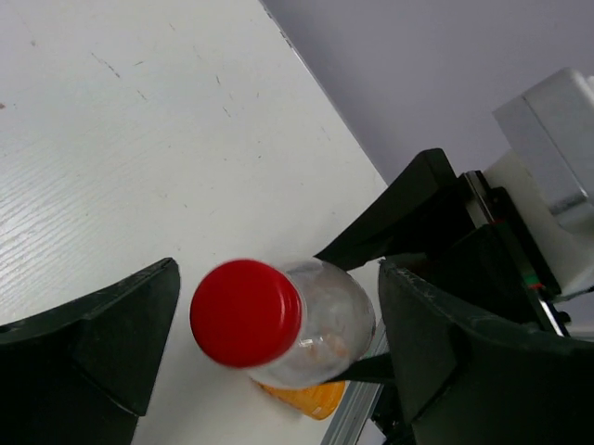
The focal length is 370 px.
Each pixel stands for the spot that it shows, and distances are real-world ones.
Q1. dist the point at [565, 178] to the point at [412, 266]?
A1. 109 mm.

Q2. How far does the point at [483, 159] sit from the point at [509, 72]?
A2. 139 mm.

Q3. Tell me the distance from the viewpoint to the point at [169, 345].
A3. 351 mm.

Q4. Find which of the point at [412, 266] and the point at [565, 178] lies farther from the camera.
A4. The point at [412, 266].

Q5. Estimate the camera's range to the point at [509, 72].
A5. 494 mm.

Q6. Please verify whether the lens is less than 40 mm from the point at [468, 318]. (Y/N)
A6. N.

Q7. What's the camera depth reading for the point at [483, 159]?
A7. 587 mm.

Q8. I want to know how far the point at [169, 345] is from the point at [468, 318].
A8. 325 mm.

